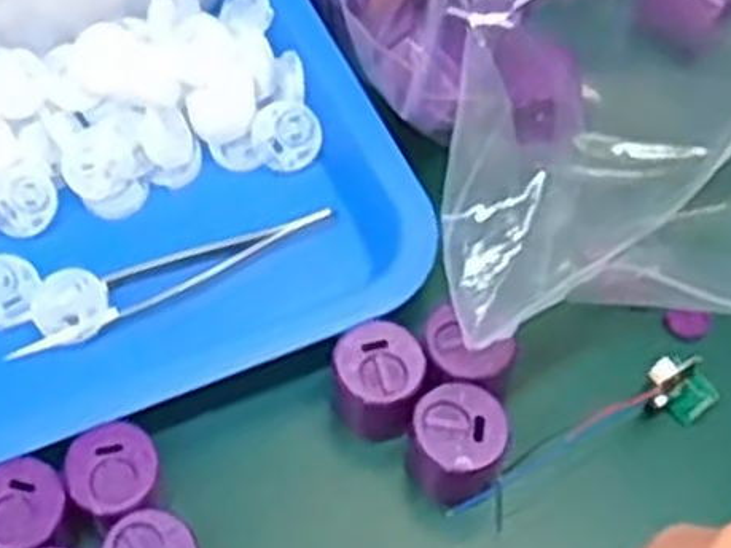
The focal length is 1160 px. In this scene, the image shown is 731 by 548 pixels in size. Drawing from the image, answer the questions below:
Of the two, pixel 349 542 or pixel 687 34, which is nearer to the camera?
pixel 349 542

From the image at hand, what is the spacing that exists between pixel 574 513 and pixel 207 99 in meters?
0.193

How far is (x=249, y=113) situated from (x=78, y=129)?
6.7 centimetres

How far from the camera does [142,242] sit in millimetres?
434

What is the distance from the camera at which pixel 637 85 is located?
0.479m

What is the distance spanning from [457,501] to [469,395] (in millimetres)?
37

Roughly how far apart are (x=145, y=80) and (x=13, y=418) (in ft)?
0.442

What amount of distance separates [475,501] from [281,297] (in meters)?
0.096

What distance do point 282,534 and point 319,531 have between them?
0.012 m

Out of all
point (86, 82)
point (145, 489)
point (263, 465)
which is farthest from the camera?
point (86, 82)

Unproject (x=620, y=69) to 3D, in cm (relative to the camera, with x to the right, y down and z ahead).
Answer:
(10.2, -8.3, 48.0)

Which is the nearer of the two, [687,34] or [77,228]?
[77,228]

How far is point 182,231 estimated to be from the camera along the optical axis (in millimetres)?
437

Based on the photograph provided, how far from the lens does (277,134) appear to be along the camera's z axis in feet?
1.432

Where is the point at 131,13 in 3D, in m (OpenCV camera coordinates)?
(-0.091, -0.101, 0.439)

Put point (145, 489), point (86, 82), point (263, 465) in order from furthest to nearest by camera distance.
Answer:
point (86, 82) → point (263, 465) → point (145, 489)

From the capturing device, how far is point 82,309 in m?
0.396

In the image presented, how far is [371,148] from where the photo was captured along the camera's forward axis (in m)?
0.420

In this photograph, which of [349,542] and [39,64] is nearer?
[349,542]

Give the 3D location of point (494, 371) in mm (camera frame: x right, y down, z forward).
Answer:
(40, 30, 380)

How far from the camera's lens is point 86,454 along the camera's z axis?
355 mm

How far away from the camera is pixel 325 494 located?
0.389m

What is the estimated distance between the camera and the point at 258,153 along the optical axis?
1.435ft
